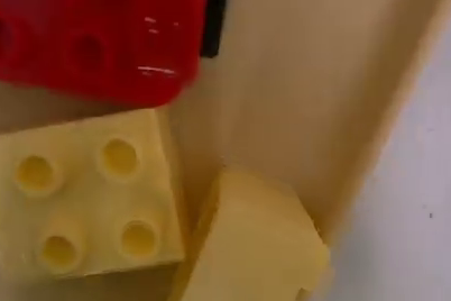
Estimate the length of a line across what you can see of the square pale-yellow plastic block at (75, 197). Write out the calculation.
True size ≈ 3.2 cm
Edge pixels: (63, 125), (88, 275)
Apparent size = √((88 − 63)² + (275 − 125)²) = 152 px
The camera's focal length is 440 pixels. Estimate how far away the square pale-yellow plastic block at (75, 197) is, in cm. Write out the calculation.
Depth = focal length × true size / apparent size = 440 × 3.2 / 152 = 9.3 cm
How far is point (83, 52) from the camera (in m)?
0.076
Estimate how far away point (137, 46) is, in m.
0.075
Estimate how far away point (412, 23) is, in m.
0.094
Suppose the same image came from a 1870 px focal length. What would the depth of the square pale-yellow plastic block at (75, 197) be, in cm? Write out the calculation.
Depth = focal length × true size / apparent size = 1870 × 3.2 / 152 = 39.4 cm
